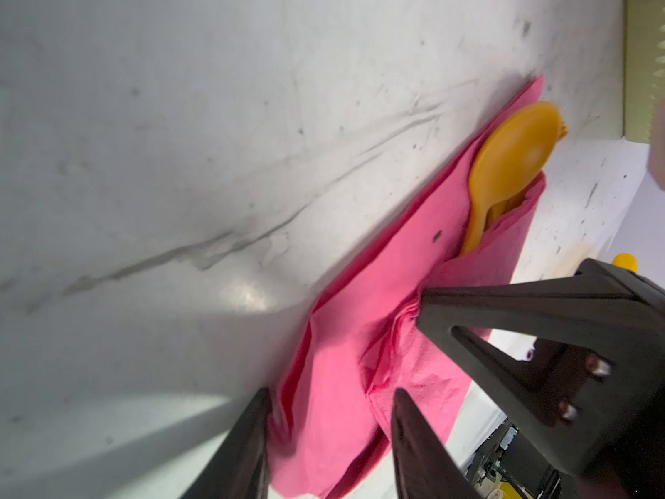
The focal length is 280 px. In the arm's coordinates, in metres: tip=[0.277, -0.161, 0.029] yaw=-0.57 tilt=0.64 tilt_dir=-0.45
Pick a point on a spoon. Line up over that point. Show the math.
Spoon: at (513, 150)
Spot straight below the gripper: (313, 384)
Offset right in the image ≈ 0.096 m
Offset up in the image ≈ 0.073 m
Image right, in the arm's axes = (cos(yaw), sin(yaw)) = (cos(-0.57), sin(-0.57)) = (0.842, -0.540)
Image up, in the arm's axes = (-sin(yaw), cos(yaw)) = (0.540, 0.842)
Move = offset right × image right + offset up × image up = 0.096 × (0.842, -0.540) + 0.073 × (0.540, 0.842) = (0.120, 0.010) m
Target = tip + move = (0.277, -0.161) + (0.120, 0.010) = (0.397, -0.151) m
Length of the move = √(0.120² + 0.010²) = 0.120 m
Lined up before moving (within 0.02 m)? 0.120 ≥ 0.02, so no
